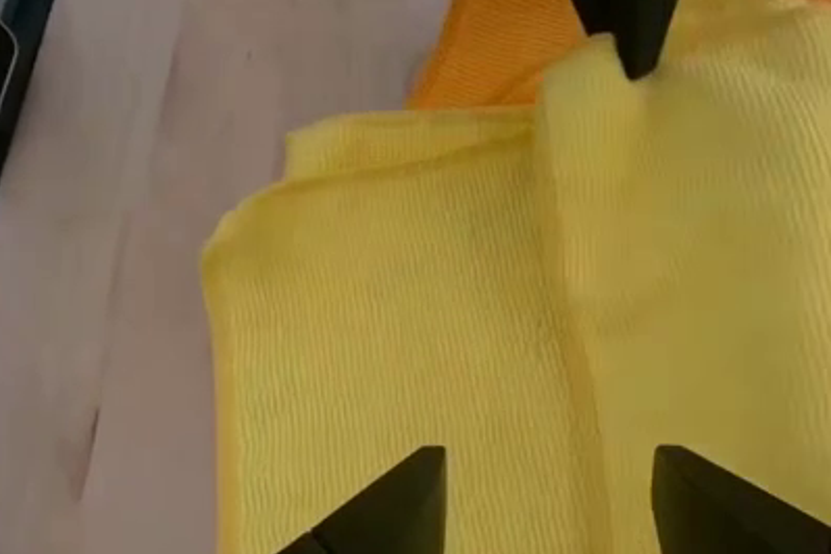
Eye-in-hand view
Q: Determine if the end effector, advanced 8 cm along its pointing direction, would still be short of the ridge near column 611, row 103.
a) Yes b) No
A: a
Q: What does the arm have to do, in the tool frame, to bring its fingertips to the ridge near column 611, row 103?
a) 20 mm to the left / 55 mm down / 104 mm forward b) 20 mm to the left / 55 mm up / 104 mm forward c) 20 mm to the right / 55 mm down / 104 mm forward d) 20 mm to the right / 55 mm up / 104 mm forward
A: d
